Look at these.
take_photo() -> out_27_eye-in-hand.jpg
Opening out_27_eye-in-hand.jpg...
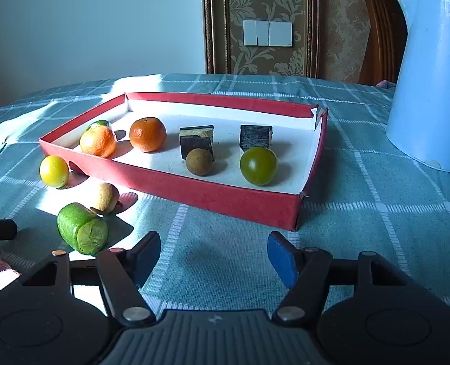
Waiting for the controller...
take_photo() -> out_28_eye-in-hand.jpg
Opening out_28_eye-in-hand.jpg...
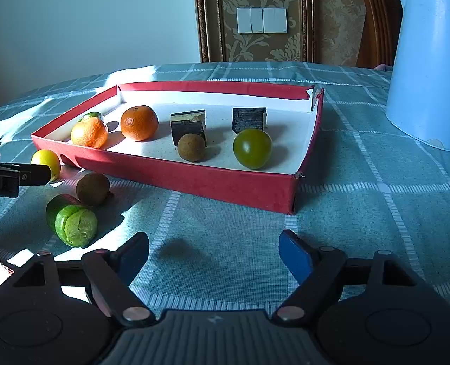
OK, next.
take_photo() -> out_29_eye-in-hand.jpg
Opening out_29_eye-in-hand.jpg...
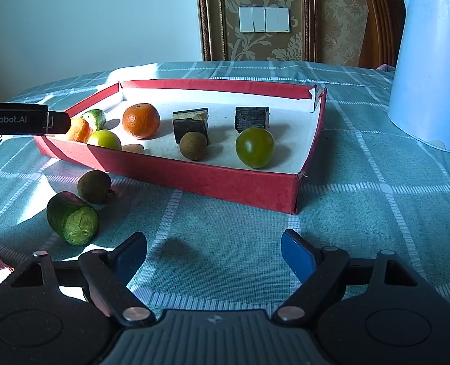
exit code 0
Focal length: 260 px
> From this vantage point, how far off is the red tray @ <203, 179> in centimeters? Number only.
18.9
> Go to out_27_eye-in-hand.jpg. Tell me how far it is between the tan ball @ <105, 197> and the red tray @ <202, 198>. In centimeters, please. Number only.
8.1
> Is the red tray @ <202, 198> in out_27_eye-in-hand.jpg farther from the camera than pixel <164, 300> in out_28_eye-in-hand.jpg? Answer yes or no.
Yes
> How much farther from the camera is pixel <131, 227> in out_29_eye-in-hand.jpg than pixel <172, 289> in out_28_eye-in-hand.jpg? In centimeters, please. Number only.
3.8
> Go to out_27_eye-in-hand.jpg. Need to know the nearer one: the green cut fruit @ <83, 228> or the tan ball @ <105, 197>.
green cut fruit
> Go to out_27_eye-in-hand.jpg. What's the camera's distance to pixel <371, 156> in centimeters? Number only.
28.7
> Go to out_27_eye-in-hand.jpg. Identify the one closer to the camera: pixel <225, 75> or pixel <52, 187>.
pixel <52, 187>
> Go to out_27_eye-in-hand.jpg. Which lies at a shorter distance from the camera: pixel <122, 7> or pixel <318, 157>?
pixel <318, 157>
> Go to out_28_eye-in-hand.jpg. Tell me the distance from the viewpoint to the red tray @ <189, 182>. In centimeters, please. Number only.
19.7
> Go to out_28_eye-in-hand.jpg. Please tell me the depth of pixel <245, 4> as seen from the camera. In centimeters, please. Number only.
71.3
